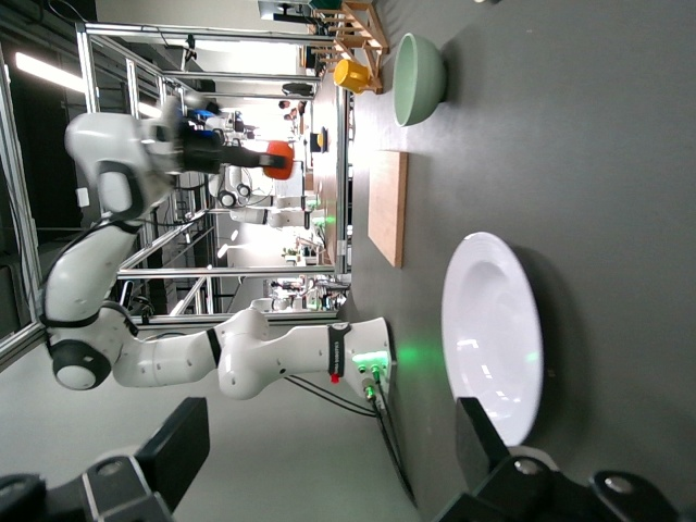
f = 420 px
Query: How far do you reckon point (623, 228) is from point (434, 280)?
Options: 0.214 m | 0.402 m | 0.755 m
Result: 0.402 m
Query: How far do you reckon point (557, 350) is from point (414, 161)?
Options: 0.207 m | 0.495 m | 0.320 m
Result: 0.495 m
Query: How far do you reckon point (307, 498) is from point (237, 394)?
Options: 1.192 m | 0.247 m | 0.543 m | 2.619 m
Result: 0.247 m
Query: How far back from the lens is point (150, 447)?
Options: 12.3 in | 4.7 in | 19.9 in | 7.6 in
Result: 4.7 in
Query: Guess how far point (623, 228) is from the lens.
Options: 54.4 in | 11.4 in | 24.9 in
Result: 11.4 in
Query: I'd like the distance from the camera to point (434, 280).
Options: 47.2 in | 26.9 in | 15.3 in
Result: 26.9 in
